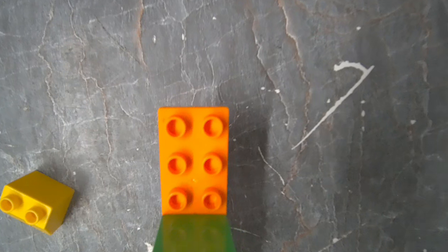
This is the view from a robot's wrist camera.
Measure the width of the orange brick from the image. 3.1 cm
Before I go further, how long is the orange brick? 4.6 cm
